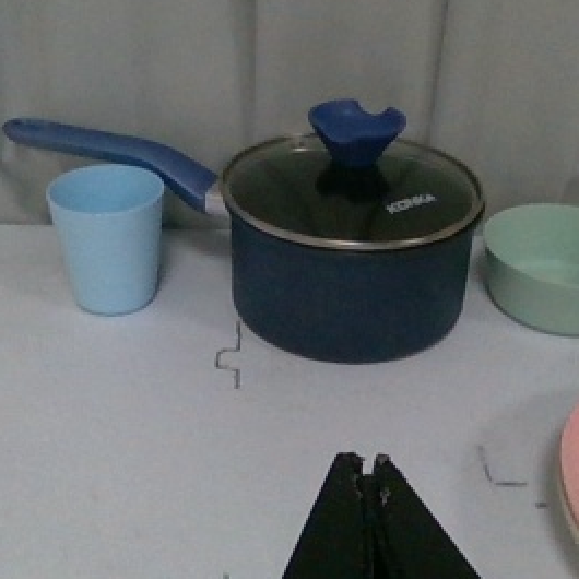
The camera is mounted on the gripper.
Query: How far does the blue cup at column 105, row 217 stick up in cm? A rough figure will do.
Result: 8 centimetres
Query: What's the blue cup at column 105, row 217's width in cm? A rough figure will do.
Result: 6 centimetres
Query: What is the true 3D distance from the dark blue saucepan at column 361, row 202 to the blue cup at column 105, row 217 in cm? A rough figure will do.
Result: 16 centimetres
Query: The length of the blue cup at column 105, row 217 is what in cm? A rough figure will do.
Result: 10 centimetres
